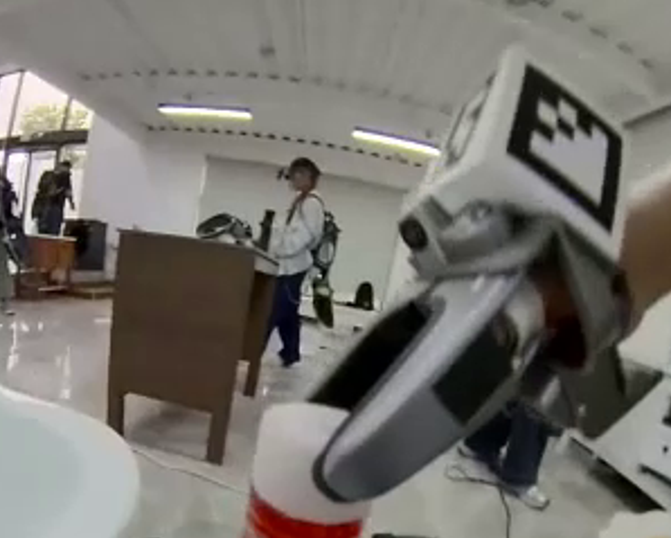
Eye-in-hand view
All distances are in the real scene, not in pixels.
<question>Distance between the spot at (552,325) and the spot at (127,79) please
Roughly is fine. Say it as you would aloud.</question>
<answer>Four hundred ninety-five centimetres</answer>
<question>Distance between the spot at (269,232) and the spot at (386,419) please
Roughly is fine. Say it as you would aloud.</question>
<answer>One hundred thirty-six centimetres</answer>
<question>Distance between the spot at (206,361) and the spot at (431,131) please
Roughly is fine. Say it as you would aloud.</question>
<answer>Four hundred twenty centimetres</answer>
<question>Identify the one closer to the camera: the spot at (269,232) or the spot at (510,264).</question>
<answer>The spot at (510,264)</answer>
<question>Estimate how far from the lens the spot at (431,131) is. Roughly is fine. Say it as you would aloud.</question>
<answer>Four hundred thirty-four centimetres</answer>
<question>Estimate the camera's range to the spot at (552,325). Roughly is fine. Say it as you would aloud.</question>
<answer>Twelve centimetres</answer>
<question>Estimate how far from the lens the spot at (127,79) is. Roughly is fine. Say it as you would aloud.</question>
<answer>Three hundred sixty-six centimetres</answer>
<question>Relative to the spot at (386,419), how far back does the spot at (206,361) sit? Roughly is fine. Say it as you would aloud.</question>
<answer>Eighty-seven centimetres</answer>
